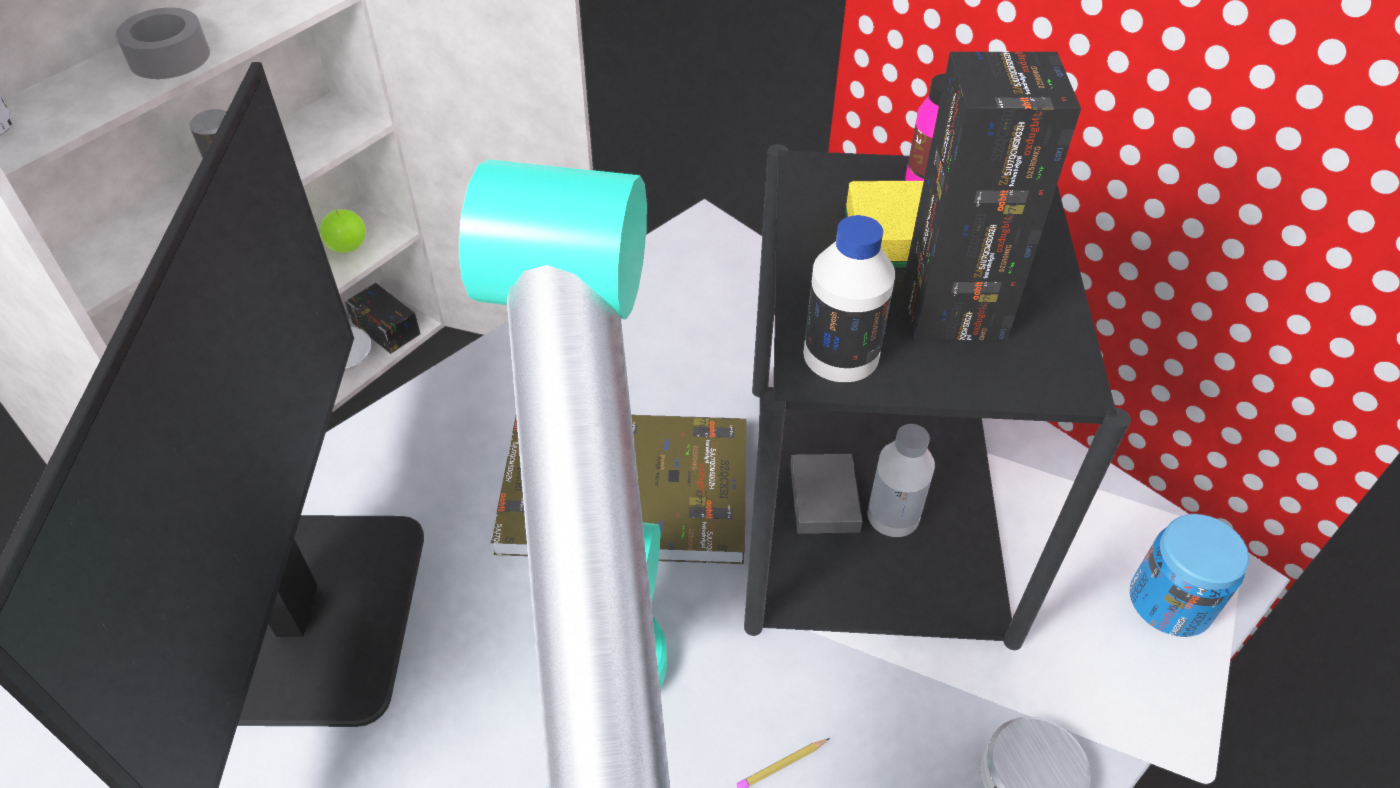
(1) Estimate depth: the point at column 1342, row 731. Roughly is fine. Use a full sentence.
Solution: The camera is separated from the point at column 1342, row 731 by 1.70 metres.
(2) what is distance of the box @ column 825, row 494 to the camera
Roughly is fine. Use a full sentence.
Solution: From the viewpoint of this photo, the box @ column 825, row 494 is 1.08 metres away.
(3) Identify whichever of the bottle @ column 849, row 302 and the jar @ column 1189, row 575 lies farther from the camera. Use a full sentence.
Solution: Of the bottle @ column 849, row 302 and the jar @ column 1189, row 575, the one farther from the camera is the jar.
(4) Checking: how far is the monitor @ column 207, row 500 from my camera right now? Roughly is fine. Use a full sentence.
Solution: The camera sees the monitor @ column 207, row 500 at a depth of 0.77 metres.
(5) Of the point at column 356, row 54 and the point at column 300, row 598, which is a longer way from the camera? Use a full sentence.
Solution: Given the point at column 356, row 54 and the point at column 300, row 598, the farther one from the lens is the point at column 356, row 54.
